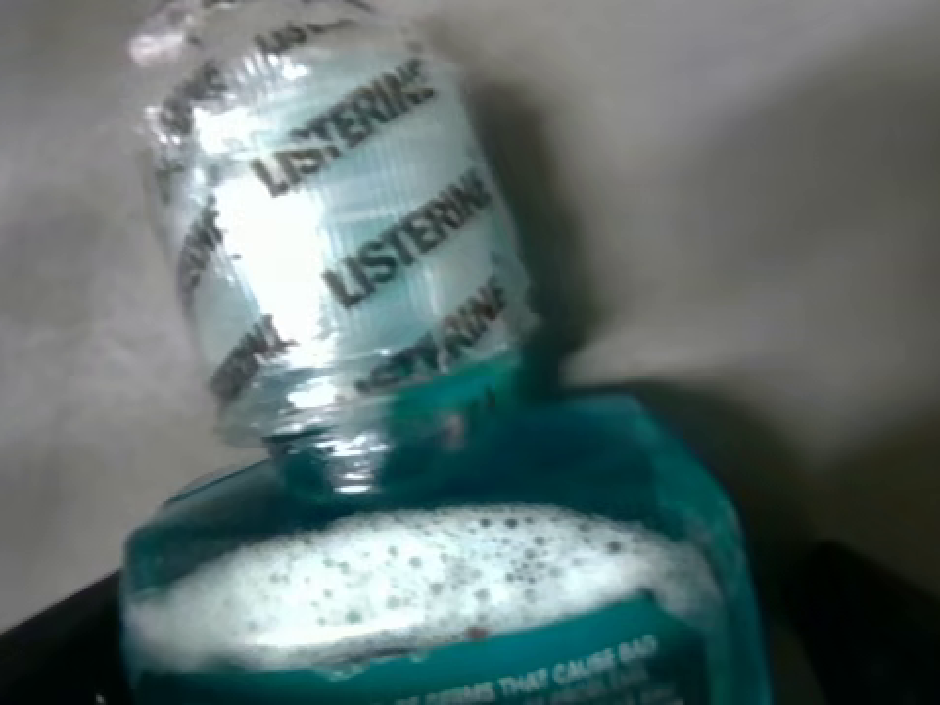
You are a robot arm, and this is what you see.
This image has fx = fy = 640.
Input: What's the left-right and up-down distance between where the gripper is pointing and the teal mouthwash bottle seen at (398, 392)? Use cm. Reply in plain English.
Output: That's 1.0cm left and 3.9cm up.
